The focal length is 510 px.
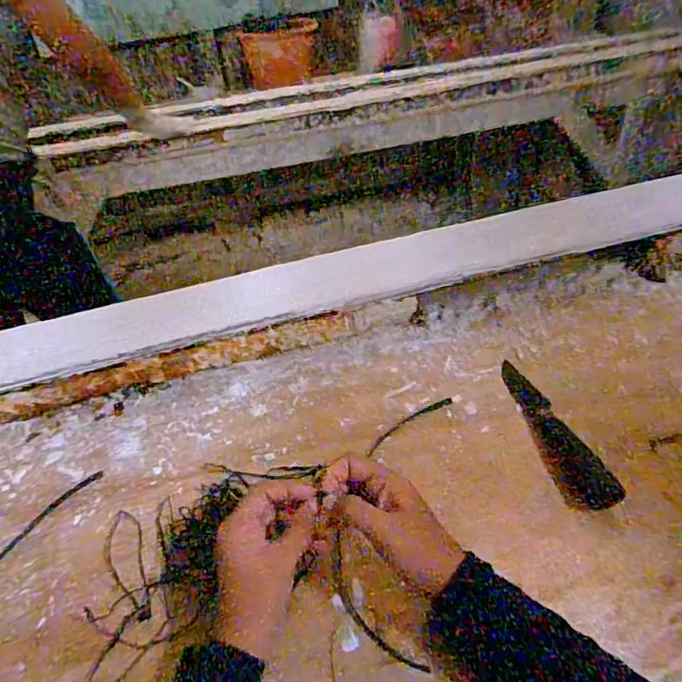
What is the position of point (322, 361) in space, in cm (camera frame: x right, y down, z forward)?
(-2.6, 2.4, 64.7)

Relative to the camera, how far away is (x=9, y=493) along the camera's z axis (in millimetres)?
525

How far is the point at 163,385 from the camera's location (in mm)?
623

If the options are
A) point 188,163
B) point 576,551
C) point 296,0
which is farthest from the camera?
point 296,0

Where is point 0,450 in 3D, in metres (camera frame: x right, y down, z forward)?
(-0.391, 0.124, 0.566)

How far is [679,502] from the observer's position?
43.6 cm

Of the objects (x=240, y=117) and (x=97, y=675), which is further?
(x=240, y=117)

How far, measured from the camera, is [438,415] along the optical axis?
0.57 m

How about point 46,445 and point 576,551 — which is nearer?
point 576,551

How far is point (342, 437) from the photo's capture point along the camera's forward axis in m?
0.55

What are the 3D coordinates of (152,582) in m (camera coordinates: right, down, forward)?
(-0.166, 0.209, 0.445)

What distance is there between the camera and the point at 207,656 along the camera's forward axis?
40.2 cm

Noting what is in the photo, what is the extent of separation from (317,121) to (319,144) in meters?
0.07

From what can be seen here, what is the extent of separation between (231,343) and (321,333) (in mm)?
115

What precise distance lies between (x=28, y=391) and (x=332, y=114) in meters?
1.14

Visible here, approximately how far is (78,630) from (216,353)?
0.31 metres

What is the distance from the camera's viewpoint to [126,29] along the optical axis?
1961 mm

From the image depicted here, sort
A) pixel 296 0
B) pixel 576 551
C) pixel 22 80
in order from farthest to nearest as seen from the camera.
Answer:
pixel 296 0, pixel 22 80, pixel 576 551

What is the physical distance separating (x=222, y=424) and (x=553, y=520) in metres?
0.35

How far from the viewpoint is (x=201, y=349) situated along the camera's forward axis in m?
0.62

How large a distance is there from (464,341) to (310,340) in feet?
0.64

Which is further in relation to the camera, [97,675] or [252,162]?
[252,162]

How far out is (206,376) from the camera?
0.63 m
